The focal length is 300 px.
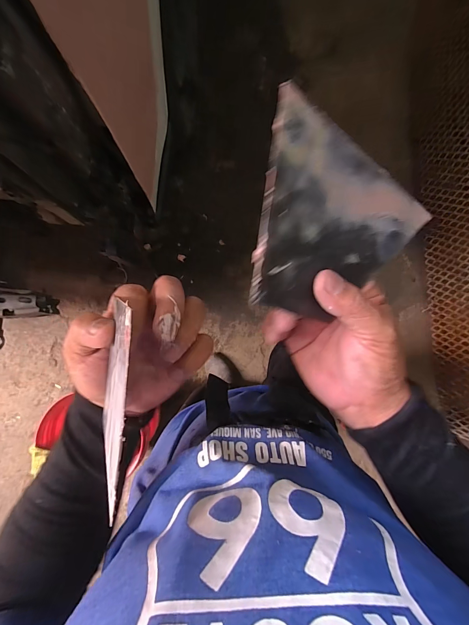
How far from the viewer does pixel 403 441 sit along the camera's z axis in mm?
224

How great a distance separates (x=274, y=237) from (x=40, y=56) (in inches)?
18.36

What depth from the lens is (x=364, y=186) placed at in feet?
0.581

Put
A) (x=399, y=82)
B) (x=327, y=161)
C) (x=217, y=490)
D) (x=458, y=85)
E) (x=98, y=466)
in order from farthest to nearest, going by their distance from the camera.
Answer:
(x=399, y=82), (x=458, y=85), (x=98, y=466), (x=217, y=490), (x=327, y=161)

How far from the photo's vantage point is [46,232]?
104.0cm

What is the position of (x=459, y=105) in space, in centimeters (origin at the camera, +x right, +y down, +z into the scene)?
(90.5, -83.3, 121.6)

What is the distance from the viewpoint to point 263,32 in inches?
57.94

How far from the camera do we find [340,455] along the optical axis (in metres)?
0.303

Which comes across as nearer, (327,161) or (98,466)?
(327,161)

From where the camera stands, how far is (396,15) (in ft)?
4.451

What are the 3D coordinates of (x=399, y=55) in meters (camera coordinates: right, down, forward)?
(0.781, -1.217, 1.430)

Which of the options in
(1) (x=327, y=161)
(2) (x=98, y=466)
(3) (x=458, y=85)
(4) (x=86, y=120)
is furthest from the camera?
(3) (x=458, y=85)

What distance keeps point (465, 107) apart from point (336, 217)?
1.532 meters

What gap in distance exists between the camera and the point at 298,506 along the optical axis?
0.215 m

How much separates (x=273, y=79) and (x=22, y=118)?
5.313 feet

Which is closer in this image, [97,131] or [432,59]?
[97,131]

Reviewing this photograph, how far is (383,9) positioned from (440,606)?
2.015 meters

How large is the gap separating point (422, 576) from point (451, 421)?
132.9 centimetres

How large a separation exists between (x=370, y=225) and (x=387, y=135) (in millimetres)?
1634

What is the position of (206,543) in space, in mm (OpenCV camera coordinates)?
(-17, 144, 189)

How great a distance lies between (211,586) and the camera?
16.4 centimetres

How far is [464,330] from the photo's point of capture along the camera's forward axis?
117.4cm

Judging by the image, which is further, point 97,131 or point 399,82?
point 399,82
